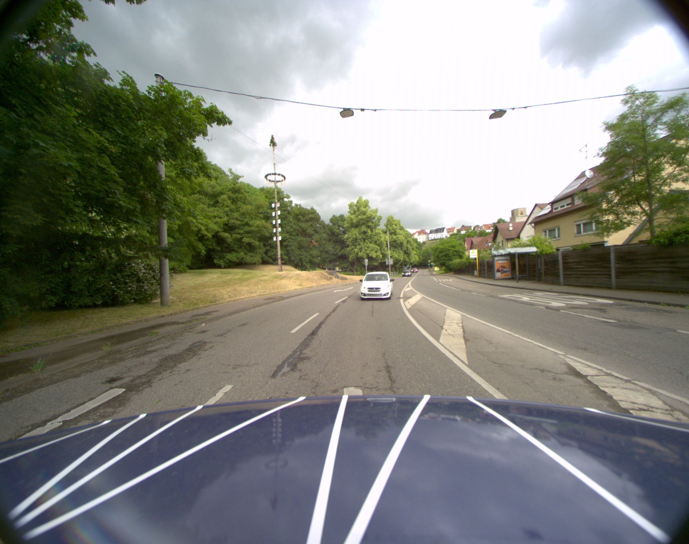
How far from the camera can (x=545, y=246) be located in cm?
1855

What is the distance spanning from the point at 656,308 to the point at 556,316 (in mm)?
3291

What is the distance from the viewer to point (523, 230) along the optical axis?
42.7 m

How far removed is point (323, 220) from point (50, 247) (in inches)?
2321

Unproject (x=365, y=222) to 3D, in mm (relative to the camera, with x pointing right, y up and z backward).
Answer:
(3639, 9517, -43986)

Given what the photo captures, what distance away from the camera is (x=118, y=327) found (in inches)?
293

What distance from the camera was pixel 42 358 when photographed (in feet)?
16.4

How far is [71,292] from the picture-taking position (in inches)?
260

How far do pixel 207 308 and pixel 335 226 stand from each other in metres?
53.1

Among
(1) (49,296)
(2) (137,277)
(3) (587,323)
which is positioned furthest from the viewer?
(2) (137,277)

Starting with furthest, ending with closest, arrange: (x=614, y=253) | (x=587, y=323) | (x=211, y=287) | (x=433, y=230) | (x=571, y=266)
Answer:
(x=433, y=230) → (x=211, y=287) → (x=571, y=266) → (x=614, y=253) → (x=587, y=323)

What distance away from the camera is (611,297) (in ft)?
33.0

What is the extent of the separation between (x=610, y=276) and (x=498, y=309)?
22.4 feet

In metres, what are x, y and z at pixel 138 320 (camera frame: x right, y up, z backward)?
(-7.26, -1.61, -8.48)

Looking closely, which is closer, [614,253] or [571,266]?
[614,253]

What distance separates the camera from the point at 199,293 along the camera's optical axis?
46.5ft

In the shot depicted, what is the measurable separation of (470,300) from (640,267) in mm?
6663

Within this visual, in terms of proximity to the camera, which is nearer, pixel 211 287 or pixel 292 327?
pixel 292 327

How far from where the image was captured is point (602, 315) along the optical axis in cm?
761

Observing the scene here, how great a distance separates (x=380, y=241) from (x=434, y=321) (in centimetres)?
3650

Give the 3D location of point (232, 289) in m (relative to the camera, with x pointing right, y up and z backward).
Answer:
(-7.69, -0.99, -16.34)

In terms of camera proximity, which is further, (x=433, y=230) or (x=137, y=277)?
(x=433, y=230)

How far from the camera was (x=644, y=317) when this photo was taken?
23.2 feet
